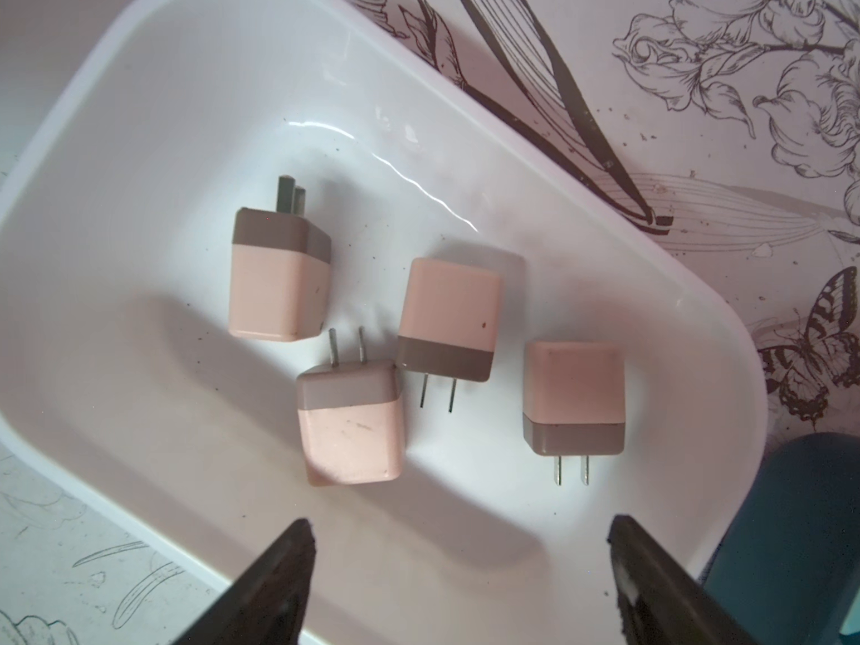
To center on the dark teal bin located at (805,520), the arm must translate right.
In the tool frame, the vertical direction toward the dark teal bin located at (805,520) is down.
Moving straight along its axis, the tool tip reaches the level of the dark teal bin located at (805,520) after 1.7 in.
